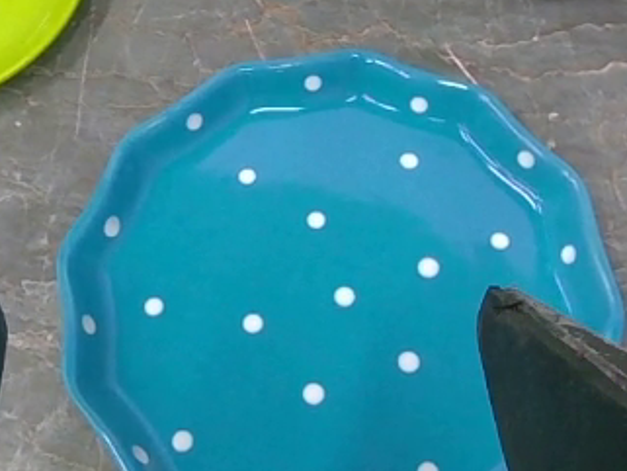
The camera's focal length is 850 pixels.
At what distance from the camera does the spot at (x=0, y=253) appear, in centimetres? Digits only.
33.0
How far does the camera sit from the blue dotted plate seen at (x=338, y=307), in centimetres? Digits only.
31.1
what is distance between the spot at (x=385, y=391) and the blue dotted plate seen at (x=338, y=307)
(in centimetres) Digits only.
3.5
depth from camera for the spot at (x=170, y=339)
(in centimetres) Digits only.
30.6
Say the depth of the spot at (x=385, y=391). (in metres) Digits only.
0.299
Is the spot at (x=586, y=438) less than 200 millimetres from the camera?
Yes
